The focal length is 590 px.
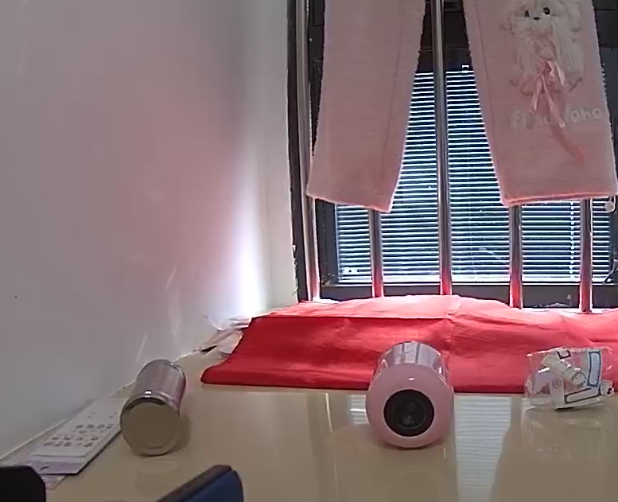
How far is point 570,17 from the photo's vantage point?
2.833ft

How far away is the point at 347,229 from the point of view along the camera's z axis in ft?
3.978

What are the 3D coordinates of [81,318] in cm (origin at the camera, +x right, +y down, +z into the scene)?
(-30.4, 7.9, 74.0)

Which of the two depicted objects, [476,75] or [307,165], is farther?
[307,165]

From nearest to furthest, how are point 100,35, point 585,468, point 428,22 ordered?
point 585,468
point 100,35
point 428,22

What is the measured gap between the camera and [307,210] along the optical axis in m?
1.198

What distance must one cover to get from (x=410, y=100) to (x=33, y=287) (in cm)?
66.7

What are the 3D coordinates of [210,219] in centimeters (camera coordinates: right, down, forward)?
(-18.0, -5.9, 106.6)

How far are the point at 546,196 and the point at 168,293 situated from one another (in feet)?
2.071

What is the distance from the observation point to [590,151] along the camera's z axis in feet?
2.857

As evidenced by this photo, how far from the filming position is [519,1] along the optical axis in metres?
0.897

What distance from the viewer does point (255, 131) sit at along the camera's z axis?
4.068 ft

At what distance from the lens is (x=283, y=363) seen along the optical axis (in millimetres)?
829

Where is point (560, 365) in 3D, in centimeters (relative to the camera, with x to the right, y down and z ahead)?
(25.9, 11.7, 56.6)

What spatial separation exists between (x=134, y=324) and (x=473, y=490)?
0.576 meters

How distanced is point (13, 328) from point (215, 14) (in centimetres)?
70.3

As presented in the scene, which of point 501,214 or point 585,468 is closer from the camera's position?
point 585,468

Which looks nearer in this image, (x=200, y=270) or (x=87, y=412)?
(x=87, y=412)

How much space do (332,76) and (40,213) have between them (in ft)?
1.876

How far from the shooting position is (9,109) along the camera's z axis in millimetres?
616

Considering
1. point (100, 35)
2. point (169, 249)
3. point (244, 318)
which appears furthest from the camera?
point (244, 318)

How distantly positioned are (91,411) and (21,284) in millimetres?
183

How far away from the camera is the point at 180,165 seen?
976 millimetres
